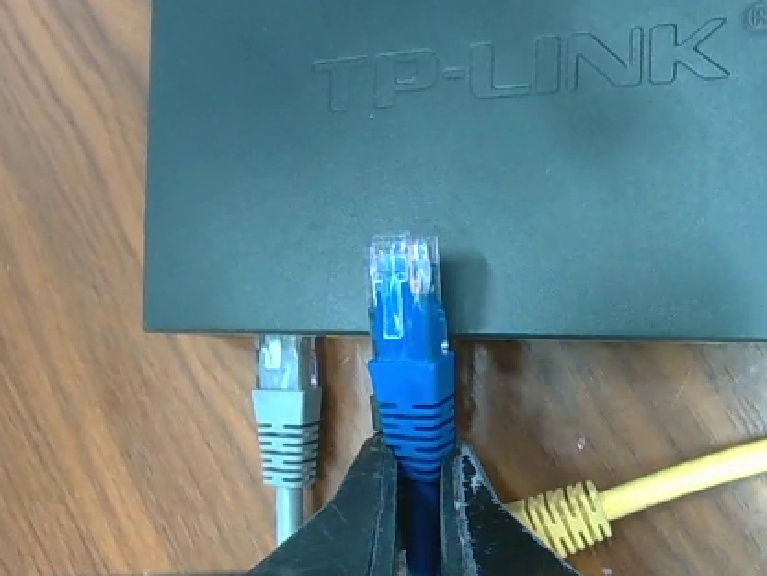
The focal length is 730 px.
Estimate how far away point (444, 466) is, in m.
0.131
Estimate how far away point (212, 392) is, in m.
0.182
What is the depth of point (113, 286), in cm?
19.1
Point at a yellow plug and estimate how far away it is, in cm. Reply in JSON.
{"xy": [569, 521], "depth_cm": 14.4}
